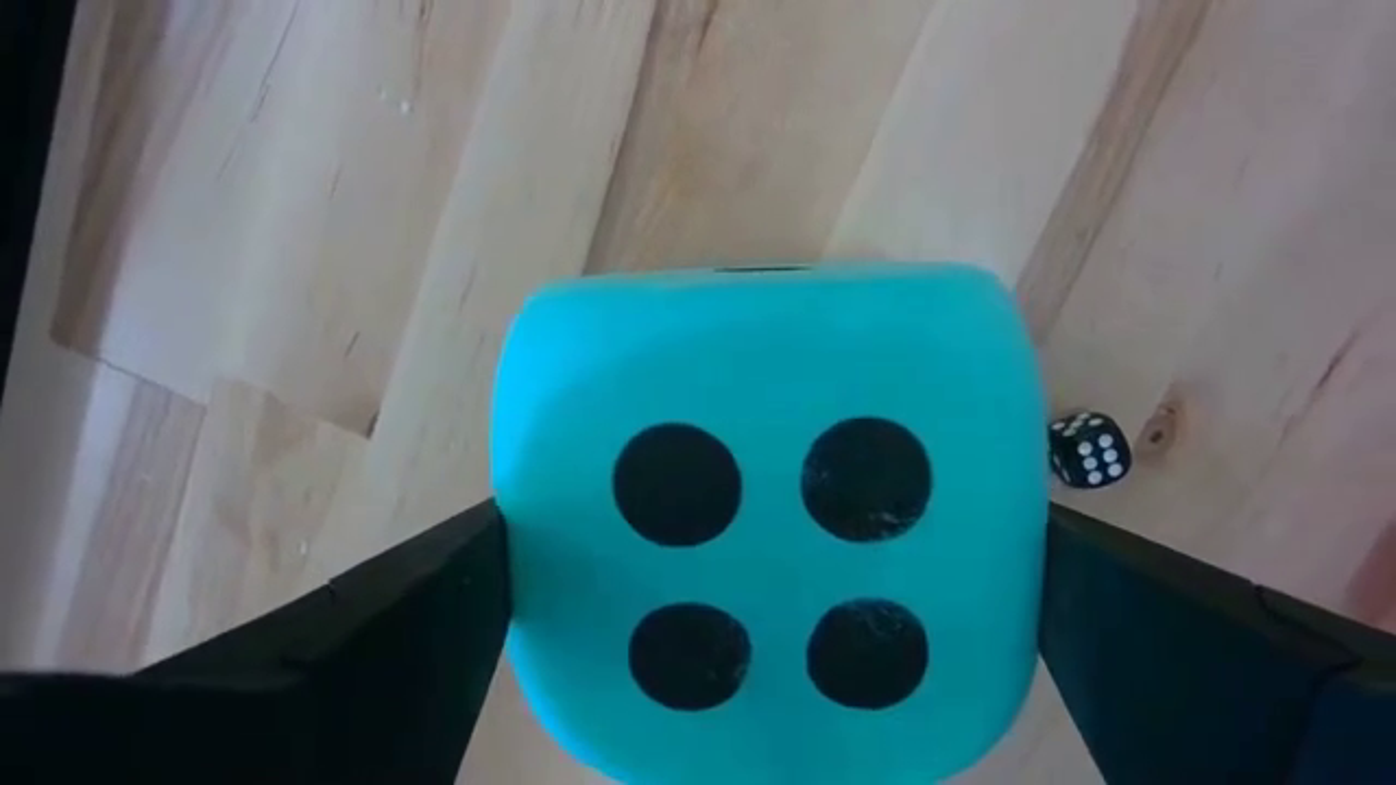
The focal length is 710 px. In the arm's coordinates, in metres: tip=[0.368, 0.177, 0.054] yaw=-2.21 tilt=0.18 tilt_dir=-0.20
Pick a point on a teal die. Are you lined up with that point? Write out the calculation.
Teal die: at (768, 524)
Going straight down, the gripper lands at: (769, 522)
Gap right in the picture ≈ -0.001 m
Gap up in the picture ≈ 0.006 m
Picture right, in the arm's axes = (cos(yaw), sin(yaw)) = (cos(-2.21), sin(-2.21)) = (-0.597, -0.803)
Picture up, in the arm's axes = (-sin(yaw), cos(yaw)) = (0.803, -0.597)
Move = gap right × picture right + gap up × picture up = -0.001 × (-0.597, -0.803) + 0.006 × (0.803, -0.597) = (0.005, -0.003) m
New position = tip + move = (0.368, 0.177) + (0.005, -0.003) = (0.373, 0.174) m
Distance to move = √(0.005² + (-0.003)²) = 0.006 m
Lined up (within 0.02 m)? 0.006 < 0.02, so yes
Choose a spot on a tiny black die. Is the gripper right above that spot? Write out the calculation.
Tiny black die: at (1089, 450)
Going straight down, the gripper lands at: (769, 522)
Gap right in the picture ≈ 0.072 m
Gap up in the picture ≈ -0.001 m
Picture right, in the arm's axes = (cos(yaw), sin(yaw)) = (cos(-2.21), sin(-2.21)) = (-0.597, -0.803)
Picture up, in the arm's axes = (-sin(yaw), cos(yaw)) = (0.803, -0.597)
Move = gap right × picture right + gap up × picture up = 0.072 × (-0.597, -0.803) + (-0.001) × (0.803, -0.597) = (-0.044, -0.057) m
New position = tip + move = (0.368, 0.177) + (-0.044, -0.057) = (0.324, 0.120) m
Distance to move = √((-0.044)² + (-0.057)²) = 0.072 m
Lined up (within 0.02 m)? 0.072 ≥ 0.02, so no
